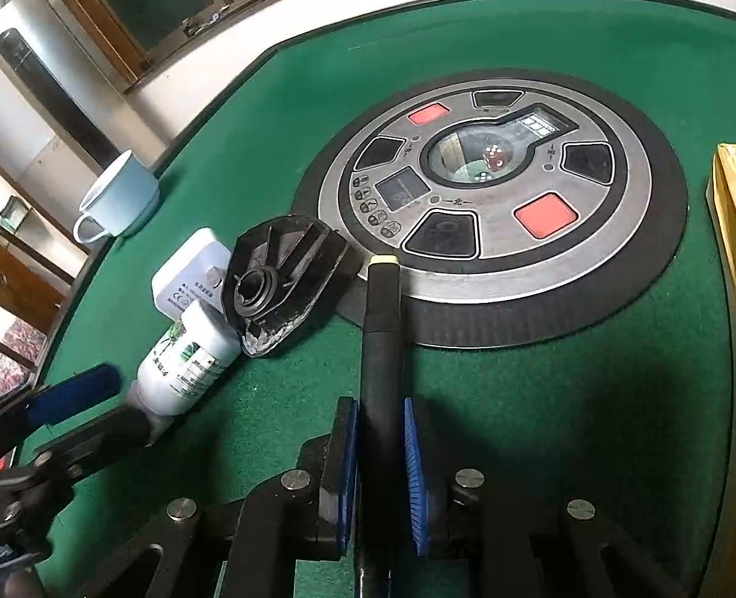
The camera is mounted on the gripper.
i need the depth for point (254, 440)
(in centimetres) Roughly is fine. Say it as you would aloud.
Fourteen centimetres
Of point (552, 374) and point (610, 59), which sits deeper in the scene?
Point (610, 59)
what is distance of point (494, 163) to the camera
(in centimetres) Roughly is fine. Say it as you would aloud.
Seventeen centimetres
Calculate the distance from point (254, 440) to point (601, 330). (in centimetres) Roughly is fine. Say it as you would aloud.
Fourteen centimetres
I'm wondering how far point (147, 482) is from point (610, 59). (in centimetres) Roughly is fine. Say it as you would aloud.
Forty-two centimetres
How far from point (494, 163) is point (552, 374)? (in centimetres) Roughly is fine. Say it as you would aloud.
Eleven centimetres
